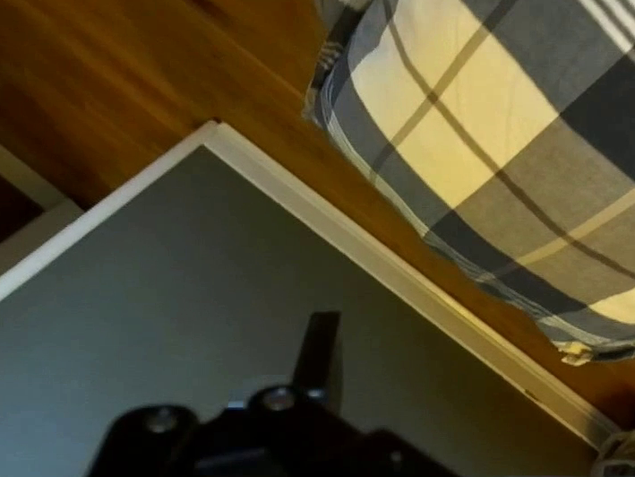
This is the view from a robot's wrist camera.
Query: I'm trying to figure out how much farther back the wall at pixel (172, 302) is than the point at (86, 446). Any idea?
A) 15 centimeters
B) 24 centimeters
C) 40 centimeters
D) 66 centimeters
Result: B
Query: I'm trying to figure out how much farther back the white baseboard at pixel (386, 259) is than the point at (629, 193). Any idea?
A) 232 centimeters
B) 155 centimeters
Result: B
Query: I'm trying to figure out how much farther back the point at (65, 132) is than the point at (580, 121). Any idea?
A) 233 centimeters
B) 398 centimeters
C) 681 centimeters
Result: A
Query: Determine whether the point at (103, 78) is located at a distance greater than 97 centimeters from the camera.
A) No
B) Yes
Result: B
